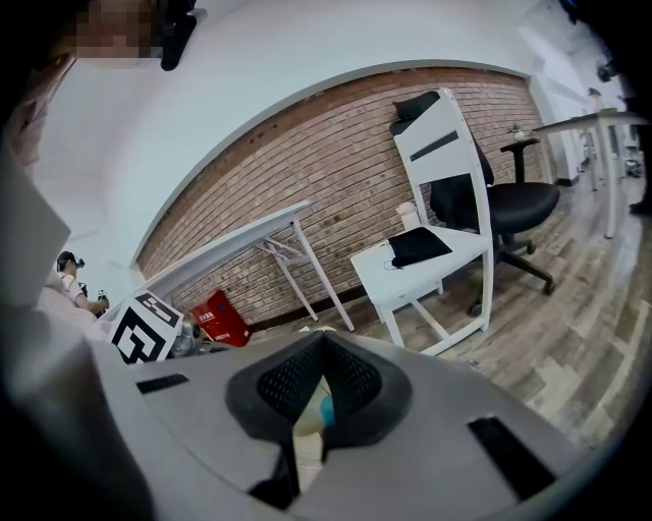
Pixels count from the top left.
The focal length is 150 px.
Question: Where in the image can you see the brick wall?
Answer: [335, 172]

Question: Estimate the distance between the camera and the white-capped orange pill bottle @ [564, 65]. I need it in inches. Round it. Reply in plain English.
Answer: I don't see the white-capped orange pill bottle anywhere in the frame.

